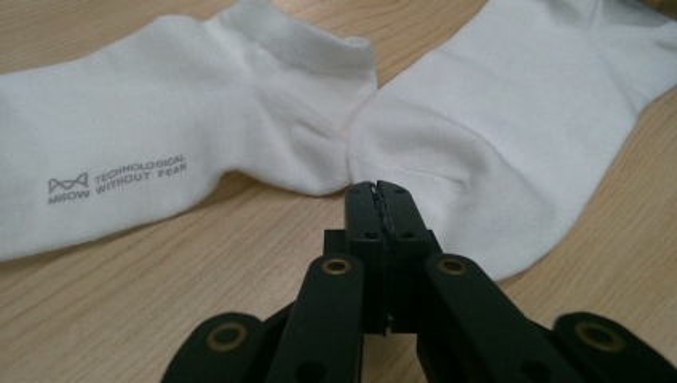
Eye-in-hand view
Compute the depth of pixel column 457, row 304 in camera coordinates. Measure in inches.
2.3 in

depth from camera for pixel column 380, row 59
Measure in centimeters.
14.6 cm

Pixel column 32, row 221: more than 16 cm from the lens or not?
No

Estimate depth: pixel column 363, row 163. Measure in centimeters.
10.3 cm

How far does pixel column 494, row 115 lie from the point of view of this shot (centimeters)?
11.9 cm

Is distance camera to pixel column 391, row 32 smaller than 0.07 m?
No

